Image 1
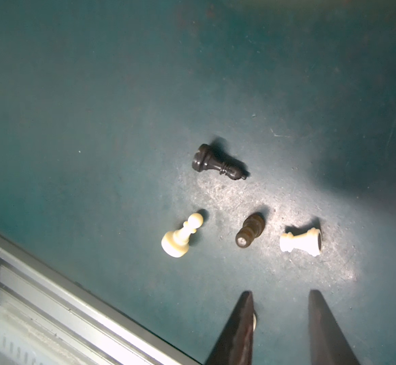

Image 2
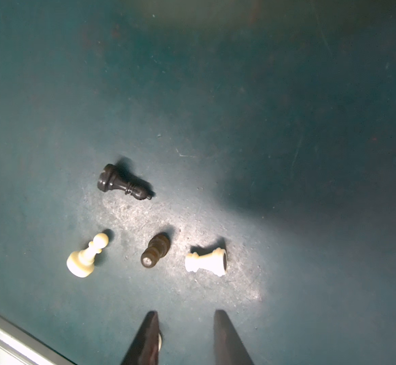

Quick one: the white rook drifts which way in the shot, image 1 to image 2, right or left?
left
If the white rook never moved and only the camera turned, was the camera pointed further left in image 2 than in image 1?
no
